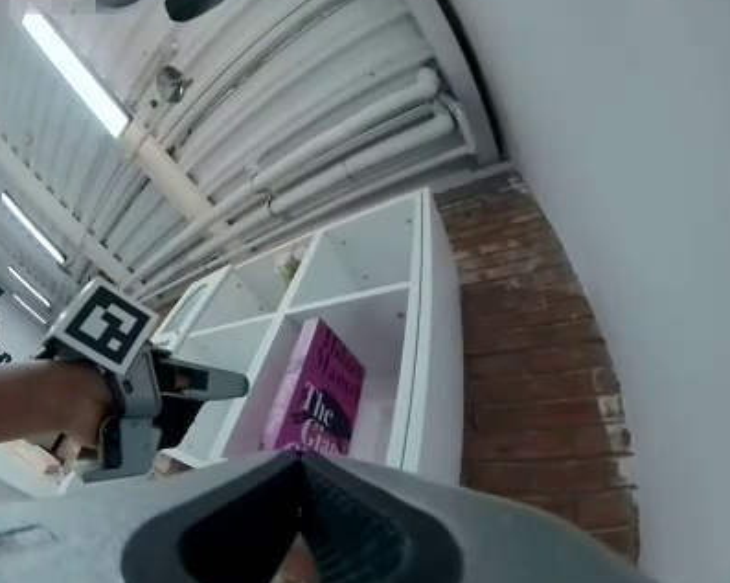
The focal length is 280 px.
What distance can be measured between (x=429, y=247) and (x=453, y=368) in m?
0.21

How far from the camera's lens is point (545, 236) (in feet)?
2.72

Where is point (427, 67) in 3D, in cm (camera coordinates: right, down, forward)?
(36.5, -113.3, 123.5)

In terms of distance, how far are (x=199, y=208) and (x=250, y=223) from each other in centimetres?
70.8

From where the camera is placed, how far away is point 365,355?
590 millimetres

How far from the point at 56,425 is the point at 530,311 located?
85.7cm

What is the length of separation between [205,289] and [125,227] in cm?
250.8

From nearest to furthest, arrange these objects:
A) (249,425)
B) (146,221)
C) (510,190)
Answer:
(249,425) < (510,190) < (146,221)

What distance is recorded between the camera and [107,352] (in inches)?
5.64

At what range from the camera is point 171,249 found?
6.066ft

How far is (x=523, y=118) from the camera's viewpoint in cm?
79.1

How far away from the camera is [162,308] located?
2.44m

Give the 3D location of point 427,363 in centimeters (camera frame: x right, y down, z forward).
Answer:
(7.5, 8.4, 32.7)

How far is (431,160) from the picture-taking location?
1.21 meters

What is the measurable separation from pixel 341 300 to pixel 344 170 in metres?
0.98

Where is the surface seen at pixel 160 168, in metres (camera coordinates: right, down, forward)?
(-1.463, -0.956, 1.619)

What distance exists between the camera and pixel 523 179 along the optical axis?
1.10 meters

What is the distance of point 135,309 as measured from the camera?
6.82 inches

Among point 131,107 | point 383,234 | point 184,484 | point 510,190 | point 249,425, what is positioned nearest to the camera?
point 184,484

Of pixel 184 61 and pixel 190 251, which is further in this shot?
pixel 190 251

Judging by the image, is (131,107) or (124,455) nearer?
(124,455)

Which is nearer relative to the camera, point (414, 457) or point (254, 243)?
point (414, 457)

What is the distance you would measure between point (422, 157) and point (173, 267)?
2.14 meters
